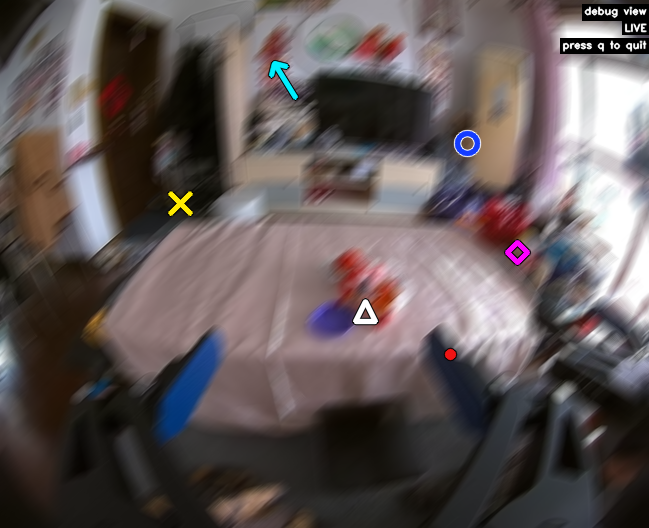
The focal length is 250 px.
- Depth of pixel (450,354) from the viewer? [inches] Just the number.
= 3.3
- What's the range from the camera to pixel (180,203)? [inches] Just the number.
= 78.2
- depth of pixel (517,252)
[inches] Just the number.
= 23.9
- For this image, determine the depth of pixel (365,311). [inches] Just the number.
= 17.2
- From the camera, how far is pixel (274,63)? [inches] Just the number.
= 64.5
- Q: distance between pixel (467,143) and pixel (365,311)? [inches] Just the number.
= 78.9
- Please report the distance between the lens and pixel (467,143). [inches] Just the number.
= 66.7
